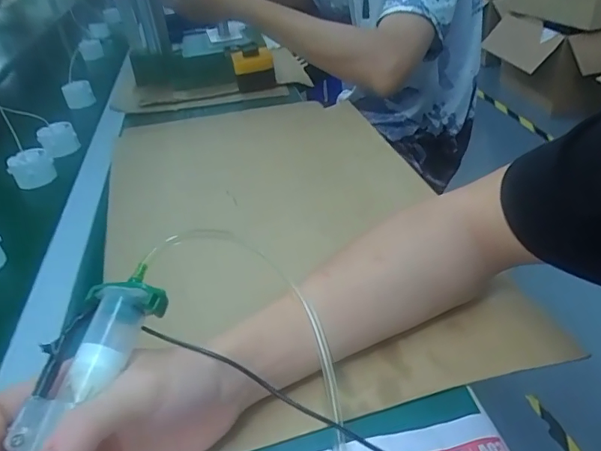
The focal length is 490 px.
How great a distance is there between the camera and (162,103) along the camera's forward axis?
0.84m

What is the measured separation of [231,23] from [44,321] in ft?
1.93

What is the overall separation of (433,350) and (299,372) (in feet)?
0.36

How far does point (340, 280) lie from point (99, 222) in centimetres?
52.4

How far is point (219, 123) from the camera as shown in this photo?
76.2 cm

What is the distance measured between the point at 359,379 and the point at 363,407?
2.2 centimetres

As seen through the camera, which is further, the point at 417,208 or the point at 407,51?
the point at 407,51

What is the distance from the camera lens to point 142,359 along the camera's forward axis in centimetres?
26.8

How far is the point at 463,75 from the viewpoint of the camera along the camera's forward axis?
0.94 m

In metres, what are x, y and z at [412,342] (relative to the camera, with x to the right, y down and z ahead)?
(0.086, 0.090, 0.373)

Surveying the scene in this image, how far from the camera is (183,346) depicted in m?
0.29

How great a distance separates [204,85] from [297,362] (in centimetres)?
71.2

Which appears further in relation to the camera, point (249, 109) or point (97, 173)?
point (249, 109)

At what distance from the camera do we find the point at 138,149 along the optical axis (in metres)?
0.73

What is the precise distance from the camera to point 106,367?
0.25 metres

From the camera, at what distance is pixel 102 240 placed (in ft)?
2.51

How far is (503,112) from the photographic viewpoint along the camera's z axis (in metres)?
2.21

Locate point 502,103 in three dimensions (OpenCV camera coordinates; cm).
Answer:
(91.5, -55.1, 220.8)

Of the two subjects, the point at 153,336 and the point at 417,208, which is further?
the point at 417,208

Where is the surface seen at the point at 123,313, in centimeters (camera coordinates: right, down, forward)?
(-10.0, 5.0, 27.6)

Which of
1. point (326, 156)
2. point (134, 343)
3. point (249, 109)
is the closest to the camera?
point (134, 343)

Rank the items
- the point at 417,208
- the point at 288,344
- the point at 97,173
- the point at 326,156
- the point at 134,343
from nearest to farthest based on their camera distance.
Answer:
1. the point at 134,343
2. the point at 288,344
3. the point at 417,208
4. the point at 326,156
5. the point at 97,173

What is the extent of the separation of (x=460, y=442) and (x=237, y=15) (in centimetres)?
80.0
